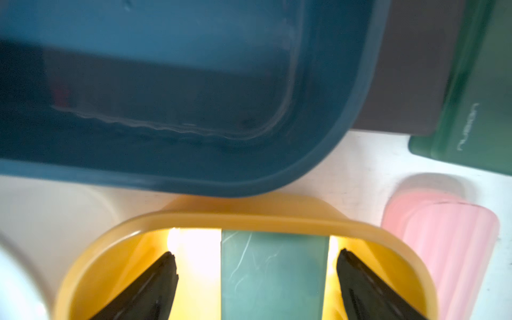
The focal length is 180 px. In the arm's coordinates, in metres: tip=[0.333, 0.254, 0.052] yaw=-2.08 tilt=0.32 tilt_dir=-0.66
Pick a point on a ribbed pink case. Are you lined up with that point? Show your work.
Ribbed pink case: pixel (448, 229)
Spot straight below the gripper: (256, 244)
Offset right in the image ≈ 0.144 m
Offset up in the image ≈ -0.003 m
Image right, in the arm's axes = (cos(yaw), sin(yaw)) = (cos(-2.08), sin(-2.08)) = (-0.487, -0.873)
Image up, in the arm's axes = (-sin(yaw), cos(yaw)) = (0.873, -0.487)
Move = offset right * image right + offset up * image up = 0.144 * (-0.487, -0.873) + (-0.003) * (0.873, -0.487) = (-0.073, -0.124) m
Goal = tip + move = (0.333, 0.254) + (-0.073, -0.124) = (0.260, 0.130) m
Length of the move = sqrt((-0.073)^2 + (-0.124)^2) = 0.144 m
Lined up (within 0.02 m)? 0.144 >= 0.02, so no
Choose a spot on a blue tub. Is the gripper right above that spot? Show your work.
Blue tub: pixel (198, 97)
Spot straight below the gripper: (256, 244)
Offset right in the image ≈ -0.038 m
Offset up in the image ≈ 0.084 m
Image right, in the arm's axes = (cos(yaw), sin(yaw)) = (cos(-2.08), sin(-2.08)) = (-0.487, -0.873)
Image up, in the arm's axes = (-sin(yaw), cos(yaw)) = (0.873, -0.487)
Move = offset right * image right + offset up * image up = -0.038 * (-0.487, -0.873) + 0.084 * (0.873, -0.487) = (0.092, -0.008) m
Goal = tip + move = (0.333, 0.254) + (0.092, -0.008) = (0.425, 0.246) m
Length of the move = sqrt(0.092^2 + (-0.008)^2) = 0.092 m
Lined up (within 0.02 m)? 0.092 >= 0.02, so no
